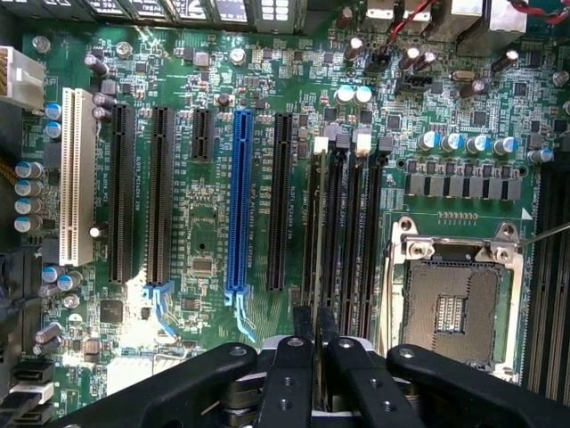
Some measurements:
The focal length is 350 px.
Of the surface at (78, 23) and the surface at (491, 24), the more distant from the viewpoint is the surface at (78, 23).
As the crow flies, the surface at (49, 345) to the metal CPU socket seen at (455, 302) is 21.4 cm.
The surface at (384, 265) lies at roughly 18.6 cm from the camera.
